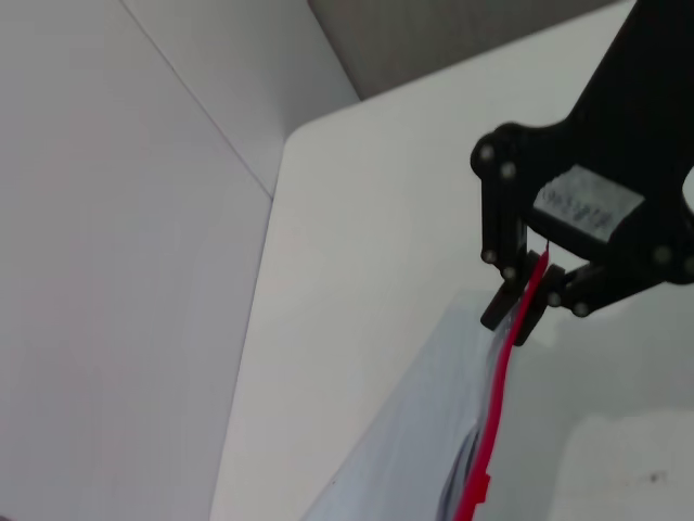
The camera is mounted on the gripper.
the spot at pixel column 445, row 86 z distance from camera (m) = 0.664
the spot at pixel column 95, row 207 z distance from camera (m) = 0.457
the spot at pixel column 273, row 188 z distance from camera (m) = 0.697
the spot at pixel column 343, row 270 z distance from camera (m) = 0.577
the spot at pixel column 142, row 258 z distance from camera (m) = 0.486
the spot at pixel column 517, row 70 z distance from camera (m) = 0.618
